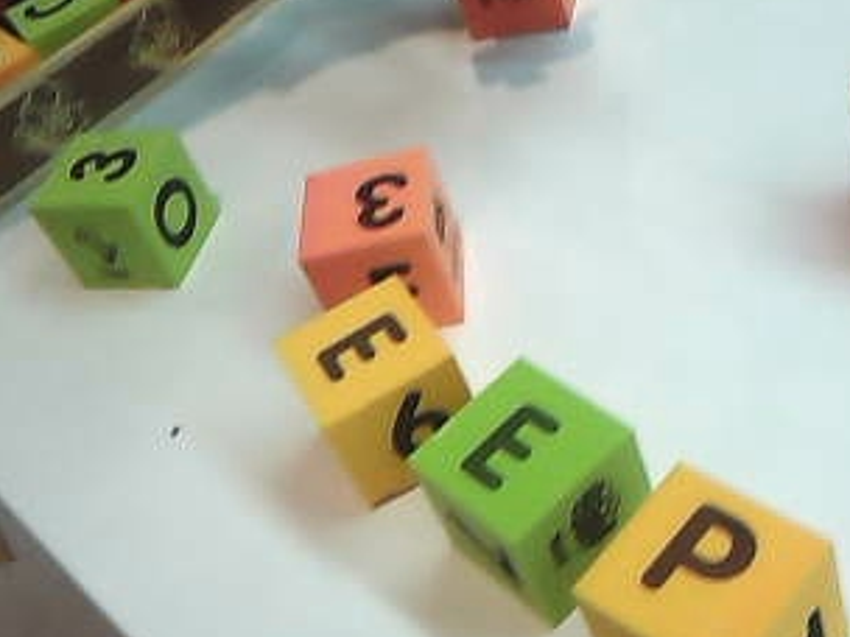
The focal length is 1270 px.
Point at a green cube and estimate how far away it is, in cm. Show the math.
Pixel: (532, 476)
Edges: (470, 558), (593, 406)
Apparent size = sqrt((593 - 470)^2 + (558 - 406)^2) = 196 px
Actual size: about 6.2 cm
Depth = focal length * actual size / apparent size = 1270 * 6.2 / 196 = 40.2 cm
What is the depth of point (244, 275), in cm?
55.3
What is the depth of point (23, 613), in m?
1.421
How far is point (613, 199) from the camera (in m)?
0.523
